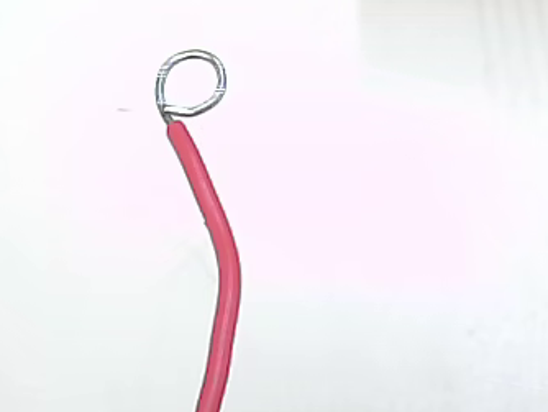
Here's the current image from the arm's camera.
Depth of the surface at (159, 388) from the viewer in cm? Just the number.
24.3
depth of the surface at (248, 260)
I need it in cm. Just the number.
25.5
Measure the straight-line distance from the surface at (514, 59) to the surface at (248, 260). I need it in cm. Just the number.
8.5
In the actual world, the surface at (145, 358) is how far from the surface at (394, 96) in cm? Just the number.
8.7
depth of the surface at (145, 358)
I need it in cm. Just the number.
24.6
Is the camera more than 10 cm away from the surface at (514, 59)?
yes
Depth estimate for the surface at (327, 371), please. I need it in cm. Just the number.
24.2
